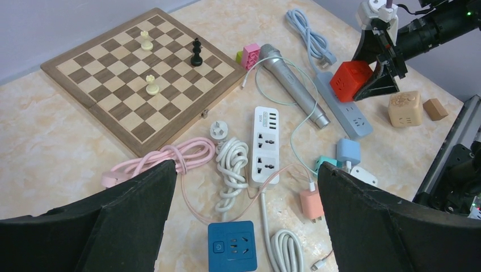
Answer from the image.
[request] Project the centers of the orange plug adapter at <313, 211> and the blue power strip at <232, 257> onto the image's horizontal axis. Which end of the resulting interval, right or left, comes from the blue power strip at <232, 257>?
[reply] Left.
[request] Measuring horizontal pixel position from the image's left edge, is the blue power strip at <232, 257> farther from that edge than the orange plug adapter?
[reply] No.
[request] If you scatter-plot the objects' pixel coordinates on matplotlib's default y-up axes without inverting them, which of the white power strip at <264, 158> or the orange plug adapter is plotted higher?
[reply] The orange plug adapter.
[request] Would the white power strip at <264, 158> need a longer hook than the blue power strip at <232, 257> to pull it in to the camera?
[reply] Yes.
